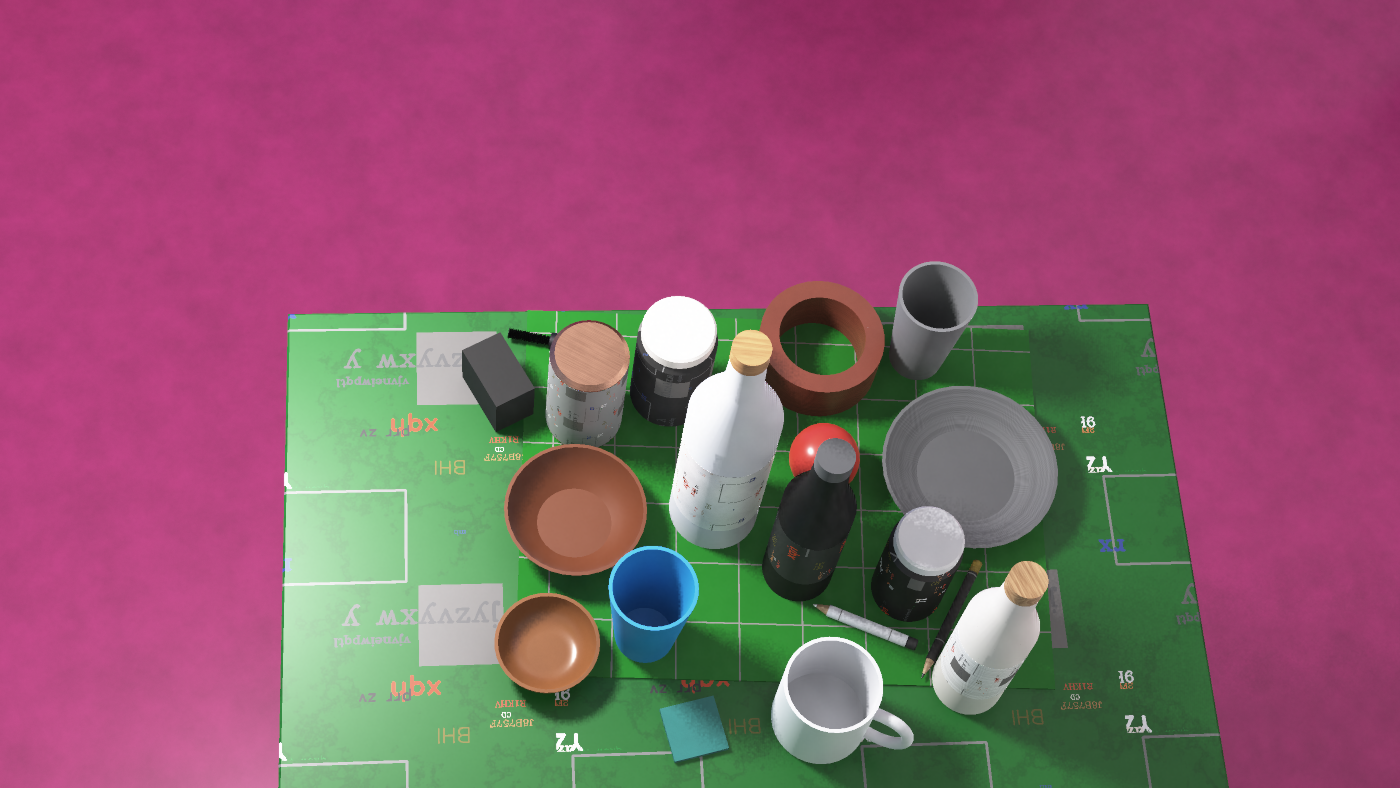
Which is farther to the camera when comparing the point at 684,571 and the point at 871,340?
the point at 871,340

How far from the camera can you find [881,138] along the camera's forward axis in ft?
10.433

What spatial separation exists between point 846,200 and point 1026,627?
4.842 feet

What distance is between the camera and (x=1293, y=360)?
121.35 inches

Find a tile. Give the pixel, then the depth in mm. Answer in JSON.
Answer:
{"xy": [694, 729], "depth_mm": 1839}

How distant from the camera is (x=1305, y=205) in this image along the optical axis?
10.483 feet

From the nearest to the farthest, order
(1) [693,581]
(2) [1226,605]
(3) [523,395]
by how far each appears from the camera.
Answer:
(1) [693,581] → (3) [523,395] → (2) [1226,605]

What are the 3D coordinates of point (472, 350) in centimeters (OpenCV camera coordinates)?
(-19.4, -3.7, 191.8)

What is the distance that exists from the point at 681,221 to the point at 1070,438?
46.73 inches

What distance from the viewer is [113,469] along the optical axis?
112.47 inches

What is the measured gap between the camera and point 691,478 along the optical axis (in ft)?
5.946

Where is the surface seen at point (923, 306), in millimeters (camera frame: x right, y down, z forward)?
(196, -77, 1980)

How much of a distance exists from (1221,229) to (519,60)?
1.016m

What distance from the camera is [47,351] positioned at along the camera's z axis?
9.580 feet

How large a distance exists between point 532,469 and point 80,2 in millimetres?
1576

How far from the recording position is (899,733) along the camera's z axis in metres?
1.787

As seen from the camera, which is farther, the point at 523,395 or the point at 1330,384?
the point at 1330,384

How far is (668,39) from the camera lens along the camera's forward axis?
322.1cm
